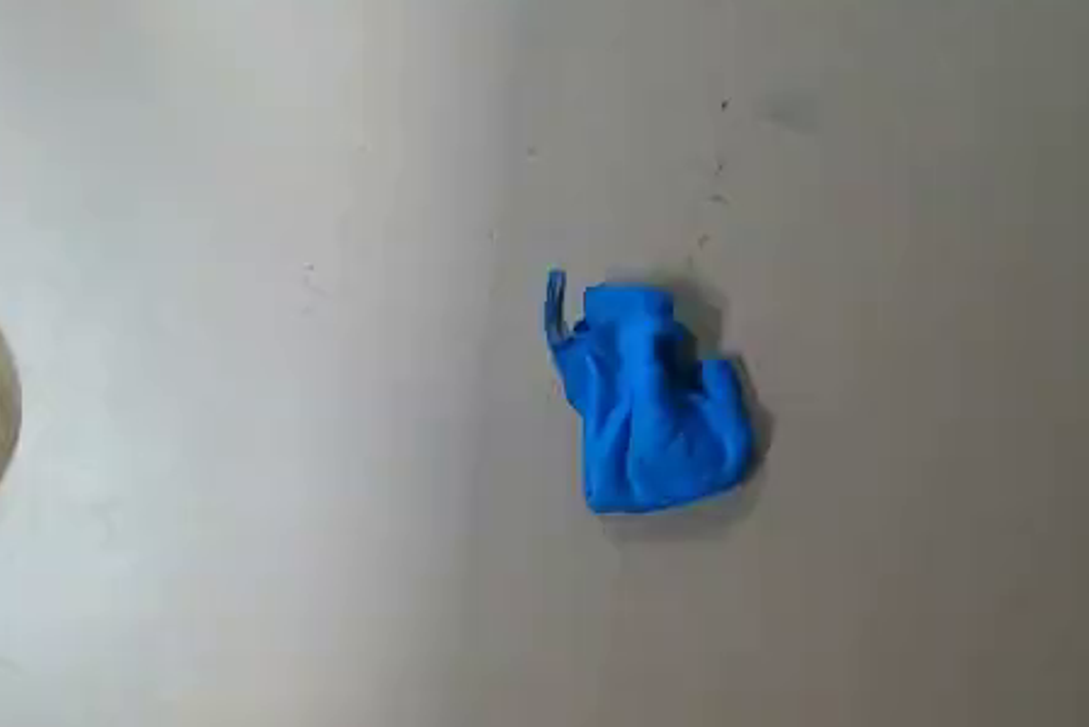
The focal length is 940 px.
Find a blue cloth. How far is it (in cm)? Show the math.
Location: (667, 426)
Edge pixels: (625, 286), (678, 504)
Apparent size = √((678 − 625)² + (504 − 286)²) = 224 px
Physical size ≈ 13.7 cm
Depth = focal length × physical size / apparent size = 940 × 13.7 / 224 = 57.5 cm
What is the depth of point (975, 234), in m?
0.589
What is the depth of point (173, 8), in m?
0.571
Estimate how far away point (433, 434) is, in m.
0.609
